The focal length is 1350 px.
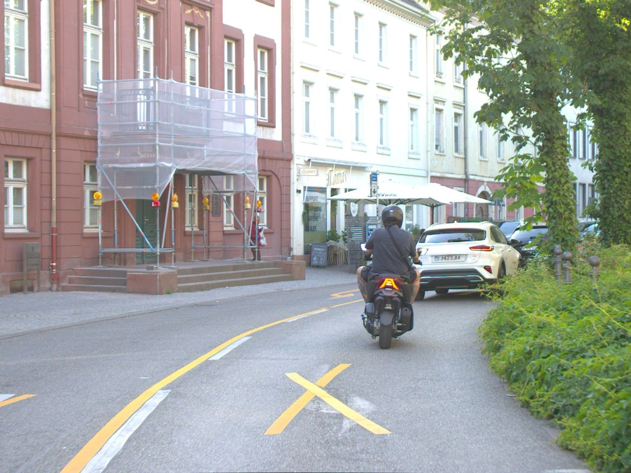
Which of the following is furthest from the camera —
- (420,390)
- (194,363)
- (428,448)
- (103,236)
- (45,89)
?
(103,236)

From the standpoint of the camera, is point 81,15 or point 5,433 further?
point 81,15

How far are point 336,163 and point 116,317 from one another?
2355 cm

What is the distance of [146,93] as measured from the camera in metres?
31.8

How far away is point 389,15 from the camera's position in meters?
52.3

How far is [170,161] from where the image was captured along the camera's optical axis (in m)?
31.7

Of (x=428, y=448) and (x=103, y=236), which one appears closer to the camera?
(x=428, y=448)

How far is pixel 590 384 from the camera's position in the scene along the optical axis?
30.4ft

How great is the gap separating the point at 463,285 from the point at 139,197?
36.9 feet

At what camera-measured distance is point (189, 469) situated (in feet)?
27.0

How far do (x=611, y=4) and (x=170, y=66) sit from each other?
14090mm

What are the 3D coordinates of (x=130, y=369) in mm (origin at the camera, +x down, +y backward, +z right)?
(1406, -14395, -1974)

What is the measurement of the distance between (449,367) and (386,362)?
807 millimetres

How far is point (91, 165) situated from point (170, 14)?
5.72m

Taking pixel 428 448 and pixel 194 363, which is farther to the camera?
pixel 194 363

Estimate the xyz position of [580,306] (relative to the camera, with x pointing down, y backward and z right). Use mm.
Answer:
(614, -11900, 2326)

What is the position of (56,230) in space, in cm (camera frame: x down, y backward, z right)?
(-13, -3085, -592)

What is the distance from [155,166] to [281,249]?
1145 cm

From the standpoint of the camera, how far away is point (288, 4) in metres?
43.2

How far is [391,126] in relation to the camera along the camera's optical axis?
52547 mm

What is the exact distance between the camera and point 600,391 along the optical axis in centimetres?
883

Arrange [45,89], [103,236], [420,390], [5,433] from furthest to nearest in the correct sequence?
[103,236], [45,89], [420,390], [5,433]

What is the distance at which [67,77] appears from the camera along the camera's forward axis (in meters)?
31.1
